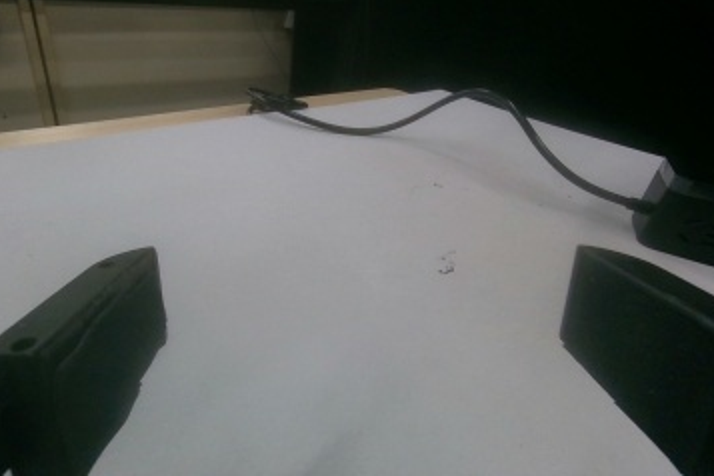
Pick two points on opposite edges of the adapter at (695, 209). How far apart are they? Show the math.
Physical size ≈ 5.2 cm
Edge pixels: (679, 255), (705, 184)
Size in pixels = √((705 − 679)² + (255 − 184)²) = 76 px
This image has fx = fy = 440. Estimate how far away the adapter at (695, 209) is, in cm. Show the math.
Depth = focal length × physical size ÷ size in pixels = 440 × 5.2 ÷ 76 = 30.1 cm
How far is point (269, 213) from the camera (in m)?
0.310
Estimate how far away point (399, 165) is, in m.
0.410
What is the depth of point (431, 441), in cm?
17.1
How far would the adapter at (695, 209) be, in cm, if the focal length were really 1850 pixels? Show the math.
Depth = focal length × physical size ÷ size in pixels = 1850 × 5.2 ÷ 76 = 126.6 cm
